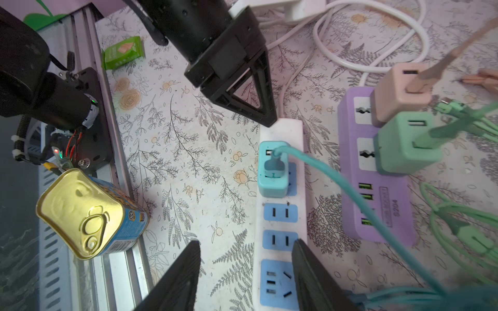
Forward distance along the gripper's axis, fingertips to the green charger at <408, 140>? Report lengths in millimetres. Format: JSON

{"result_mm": 62}

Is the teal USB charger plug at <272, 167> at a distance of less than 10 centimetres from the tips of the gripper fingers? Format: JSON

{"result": true}

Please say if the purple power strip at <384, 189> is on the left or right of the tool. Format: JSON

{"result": "right"}

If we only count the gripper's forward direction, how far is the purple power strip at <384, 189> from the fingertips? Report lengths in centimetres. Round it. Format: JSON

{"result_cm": 7}

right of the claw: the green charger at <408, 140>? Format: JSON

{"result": true}

